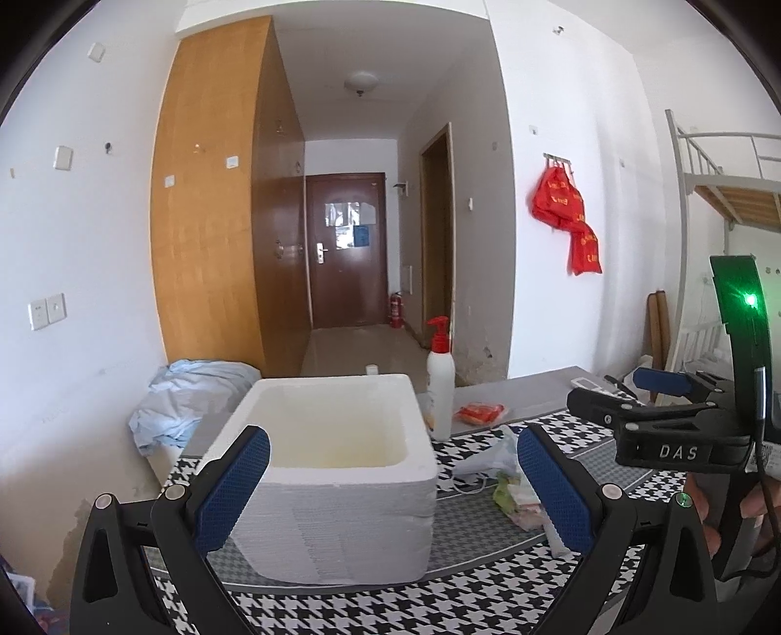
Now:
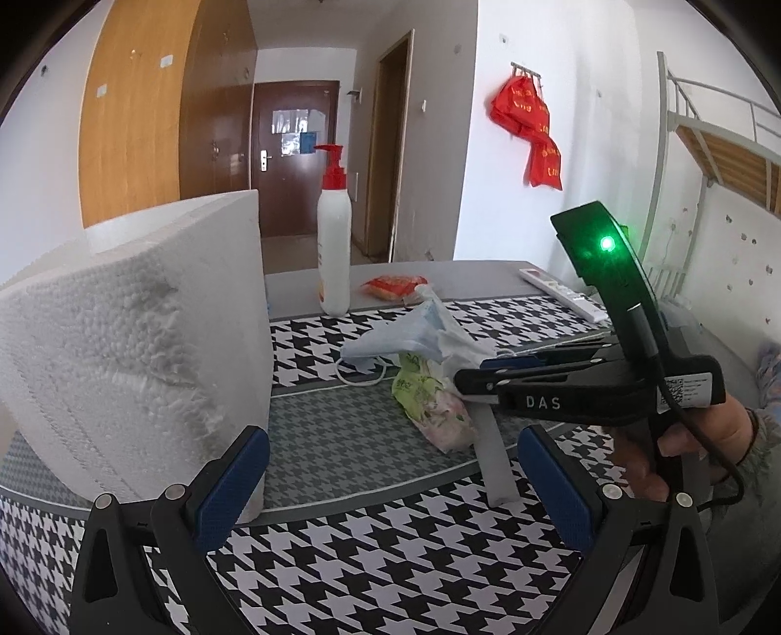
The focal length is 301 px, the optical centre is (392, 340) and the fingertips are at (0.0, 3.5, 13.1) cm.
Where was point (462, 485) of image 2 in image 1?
[537, 548]
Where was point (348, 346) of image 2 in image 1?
[457, 466]
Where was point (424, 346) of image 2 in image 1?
[506, 466]
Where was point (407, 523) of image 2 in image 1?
[508, 570]
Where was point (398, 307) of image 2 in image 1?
[485, 431]
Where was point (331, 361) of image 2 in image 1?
[448, 477]
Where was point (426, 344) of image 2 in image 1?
[507, 464]
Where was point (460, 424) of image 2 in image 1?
[535, 515]
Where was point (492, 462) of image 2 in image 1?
[554, 533]
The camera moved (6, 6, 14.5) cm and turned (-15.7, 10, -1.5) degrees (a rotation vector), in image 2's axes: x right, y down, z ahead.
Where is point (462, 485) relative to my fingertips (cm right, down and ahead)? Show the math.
Match in image 1: (537, 548)
Lens distortion: too large to triangulate
Depth ≈ 18.1 cm
Right of the camera ≈ 4.6 cm
Down from the camera ≈ 9.7 cm
From the fingertips = (right, down, depth) − fingertips = (4.6, 9.7, 18.1) − (0.0, 3.5, 13.1) = (4.6, 6.2, 5.0) cm
Is that point where the fingertips would close? no
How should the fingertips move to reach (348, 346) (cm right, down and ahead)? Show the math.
Match in image 1: (457, 466)
Lens distortion: too large to triangulate
Depth ≈ 27.9 cm
Right of the camera = (x − centre x) × depth / focal length = (348 − 392) × 27.9 / 301 = -4.1 cm
Down from the camera = (y − centre y) × depth / focal length = (346 − 340) × 27.9 / 301 = 0.6 cm
From the fingertips = (right, down, depth) − fingertips = (-4.1, 0.6, 27.9) − (0.0, 3.5, 13.1) = (-4.1, -2.9, 14.8) cm
Is that point where the fingertips would close? no
